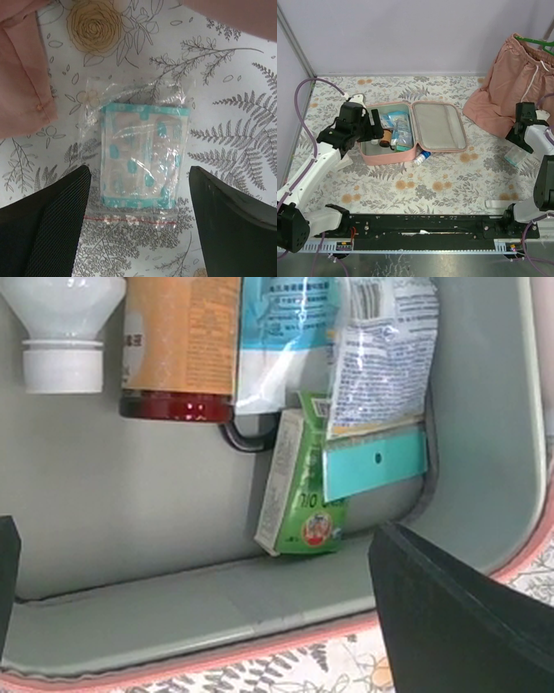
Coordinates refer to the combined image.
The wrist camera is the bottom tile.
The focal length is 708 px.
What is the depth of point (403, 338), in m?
0.287
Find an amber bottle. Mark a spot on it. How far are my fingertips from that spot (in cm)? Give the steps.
Where the fingertips would meet: pixel (196, 534), depth ≈ 14.9 cm
Amber bottle: pixel (181, 338), depth ≈ 25.7 cm
Ahead = object depth − fingertip depth = 25.7 − 14.9 = 10.8 cm
Right of the fingertips ≈ -0.7 cm
Down from the fingertips ≈ -5.7 cm
Distance = √(ahead² + right² + down²) = √(10.8² + (-0.7)² + (-5.7)²) = 12.2 cm
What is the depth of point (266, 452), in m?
0.314
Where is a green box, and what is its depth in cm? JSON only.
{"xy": [304, 494], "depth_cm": 28.8}
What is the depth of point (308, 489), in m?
0.288
